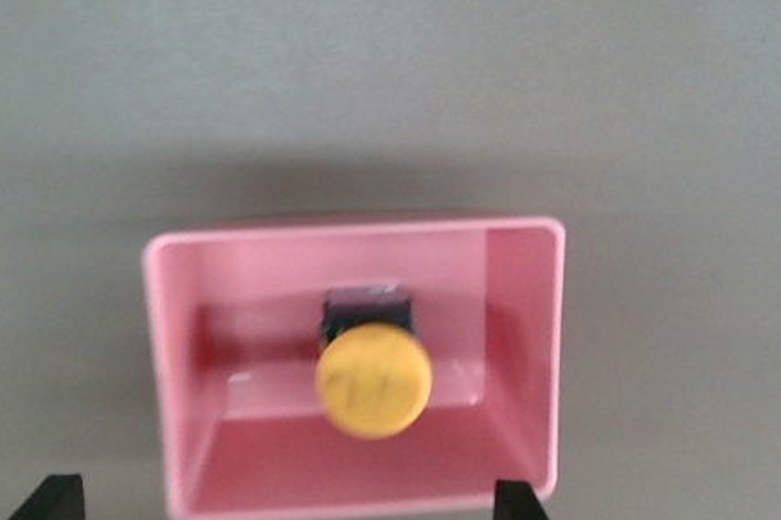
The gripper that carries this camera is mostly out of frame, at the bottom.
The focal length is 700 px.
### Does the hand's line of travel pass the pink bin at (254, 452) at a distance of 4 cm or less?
no

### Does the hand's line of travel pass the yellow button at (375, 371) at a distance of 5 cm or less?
yes

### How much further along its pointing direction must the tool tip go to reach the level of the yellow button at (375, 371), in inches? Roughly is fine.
3 in

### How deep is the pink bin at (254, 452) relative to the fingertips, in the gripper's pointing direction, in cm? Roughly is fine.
13 cm

